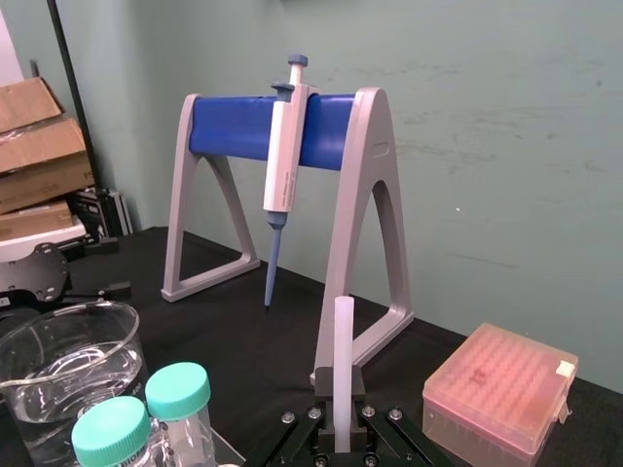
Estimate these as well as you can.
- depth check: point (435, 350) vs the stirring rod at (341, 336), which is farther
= point (435, 350)
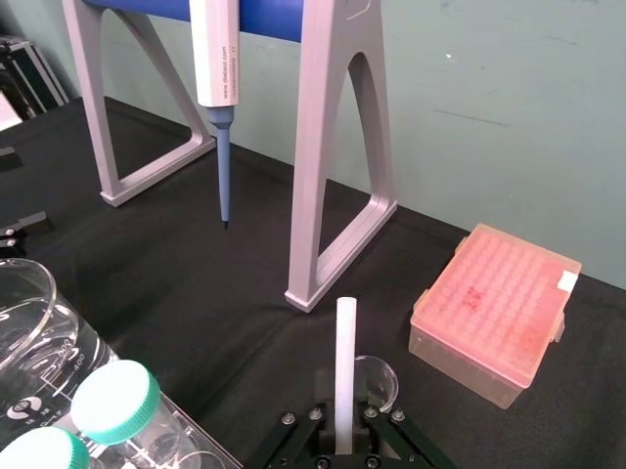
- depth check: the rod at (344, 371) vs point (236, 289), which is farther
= point (236, 289)
